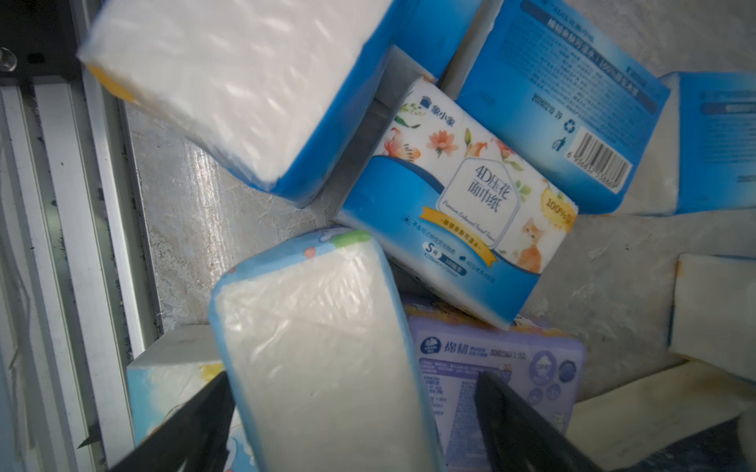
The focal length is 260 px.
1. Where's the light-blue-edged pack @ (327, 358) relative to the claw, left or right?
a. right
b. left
b. left
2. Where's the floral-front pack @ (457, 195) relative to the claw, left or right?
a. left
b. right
b. right
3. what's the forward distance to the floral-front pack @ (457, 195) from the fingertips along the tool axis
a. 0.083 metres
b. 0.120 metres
a. 0.083 metres
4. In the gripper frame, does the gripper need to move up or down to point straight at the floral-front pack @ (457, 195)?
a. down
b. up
b. up
